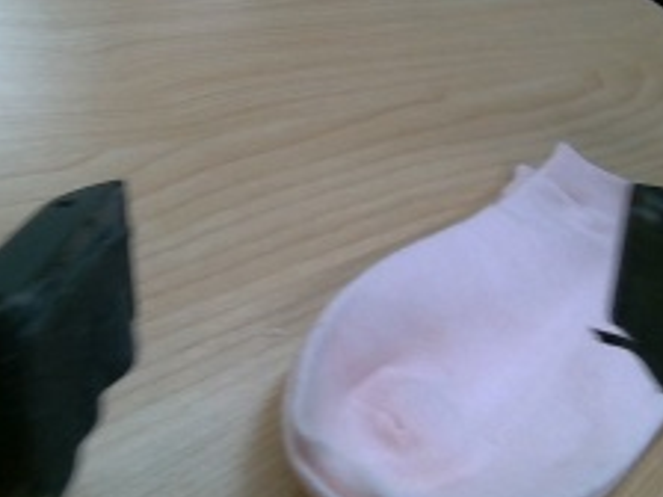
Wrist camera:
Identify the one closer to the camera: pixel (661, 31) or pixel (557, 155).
Pixel (557, 155) is closest.

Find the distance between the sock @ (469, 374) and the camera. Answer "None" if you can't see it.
The camera is 16.4 cm from the sock @ (469, 374).

